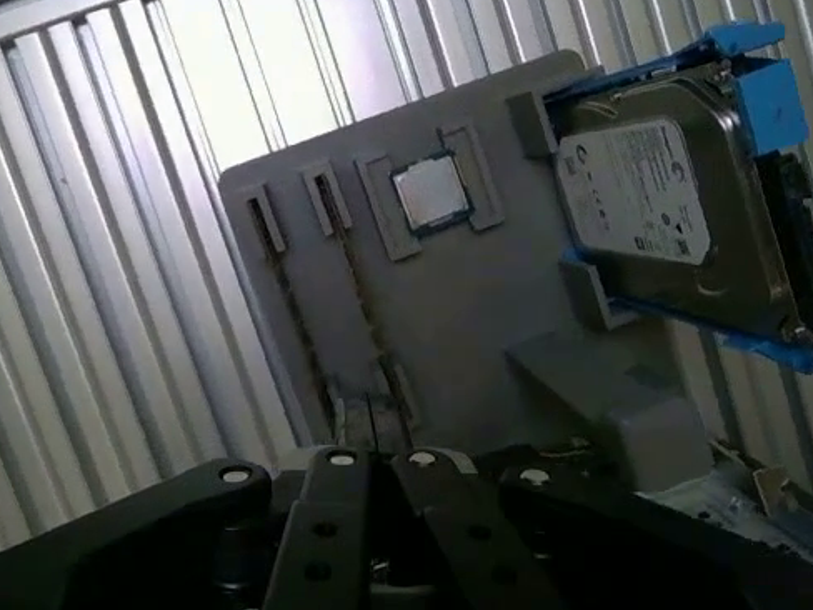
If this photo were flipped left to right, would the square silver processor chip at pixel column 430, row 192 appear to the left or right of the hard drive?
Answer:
Right
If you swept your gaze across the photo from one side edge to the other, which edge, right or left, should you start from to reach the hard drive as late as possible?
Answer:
Left
